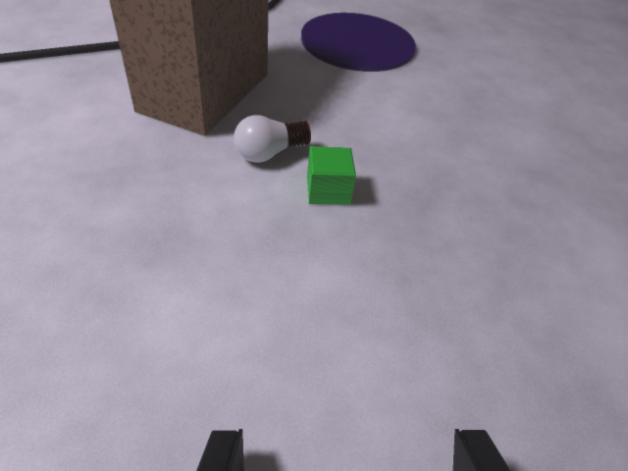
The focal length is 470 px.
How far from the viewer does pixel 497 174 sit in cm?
28.4

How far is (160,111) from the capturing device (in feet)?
0.930

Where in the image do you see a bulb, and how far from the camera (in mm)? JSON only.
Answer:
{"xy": [268, 136], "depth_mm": 255}

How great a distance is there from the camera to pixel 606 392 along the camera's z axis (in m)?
0.194

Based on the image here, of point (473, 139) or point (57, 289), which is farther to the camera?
point (473, 139)

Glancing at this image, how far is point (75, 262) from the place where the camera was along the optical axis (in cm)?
21.4

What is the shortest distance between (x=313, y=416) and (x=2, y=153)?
0.221m

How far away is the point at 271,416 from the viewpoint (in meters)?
0.175

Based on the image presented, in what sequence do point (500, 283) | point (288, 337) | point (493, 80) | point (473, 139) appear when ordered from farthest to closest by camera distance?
point (493, 80)
point (473, 139)
point (500, 283)
point (288, 337)

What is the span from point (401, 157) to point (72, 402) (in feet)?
0.699

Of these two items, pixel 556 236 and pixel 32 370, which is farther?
pixel 556 236

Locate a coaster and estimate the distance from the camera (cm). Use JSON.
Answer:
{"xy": [358, 41], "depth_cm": 37.6}

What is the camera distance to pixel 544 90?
0.358 meters

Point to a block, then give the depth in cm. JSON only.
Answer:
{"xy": [331, 176], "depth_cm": 23.8}

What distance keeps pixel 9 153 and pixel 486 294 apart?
262 mm

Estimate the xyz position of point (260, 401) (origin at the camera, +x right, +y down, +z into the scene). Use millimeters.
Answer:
(-20, 63, 178)

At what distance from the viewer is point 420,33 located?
0.405m

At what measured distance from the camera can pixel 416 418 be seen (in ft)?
0.589

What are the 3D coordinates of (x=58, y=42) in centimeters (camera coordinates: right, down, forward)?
(-18.6, -14.1, 34.2)

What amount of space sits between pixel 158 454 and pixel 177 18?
0.651 ft

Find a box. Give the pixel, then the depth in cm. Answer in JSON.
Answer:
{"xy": [191, 56], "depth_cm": 24.6}
